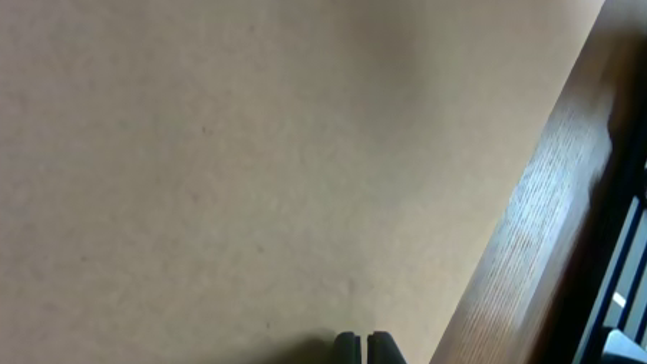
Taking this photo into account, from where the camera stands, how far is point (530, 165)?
25.7cm

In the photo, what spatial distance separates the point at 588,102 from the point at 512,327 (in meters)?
0.15

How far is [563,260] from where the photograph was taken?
266 millimetres

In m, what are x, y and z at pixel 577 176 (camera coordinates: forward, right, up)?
(0.273, 0.157, 0.003)

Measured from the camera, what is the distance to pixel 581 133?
0.28 m

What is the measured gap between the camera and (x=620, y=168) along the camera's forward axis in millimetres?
288

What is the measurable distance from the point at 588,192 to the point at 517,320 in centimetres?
9.6

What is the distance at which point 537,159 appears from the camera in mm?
259

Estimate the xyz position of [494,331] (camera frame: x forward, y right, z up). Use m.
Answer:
(0.244, 0.093, -0.082)

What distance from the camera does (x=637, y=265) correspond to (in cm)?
26.5

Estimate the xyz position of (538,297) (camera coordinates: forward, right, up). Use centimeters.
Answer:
(25.7, 12.5, -6.7)

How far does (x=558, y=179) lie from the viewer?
267 millimetres

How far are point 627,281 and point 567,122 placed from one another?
4.04 inches

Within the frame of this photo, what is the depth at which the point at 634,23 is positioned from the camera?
30.0cm

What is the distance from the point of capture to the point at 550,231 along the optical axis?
0.26 m

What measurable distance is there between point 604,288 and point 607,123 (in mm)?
107

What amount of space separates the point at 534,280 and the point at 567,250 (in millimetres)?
32

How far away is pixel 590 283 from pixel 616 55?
15.2cm
